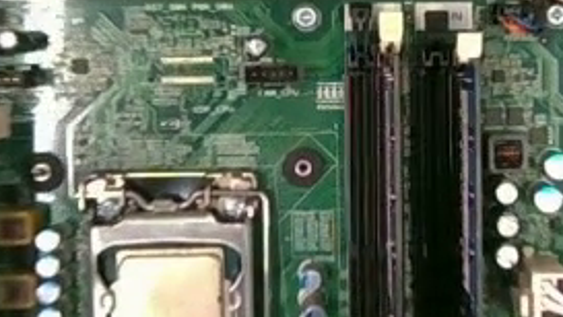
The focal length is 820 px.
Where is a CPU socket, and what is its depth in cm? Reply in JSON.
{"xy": [174, 252], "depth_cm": 23.1}
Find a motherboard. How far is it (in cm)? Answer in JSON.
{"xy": [58, 248], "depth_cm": 23.1}
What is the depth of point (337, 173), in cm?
23.8
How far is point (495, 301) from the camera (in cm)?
23.1
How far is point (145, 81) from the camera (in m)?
0.235
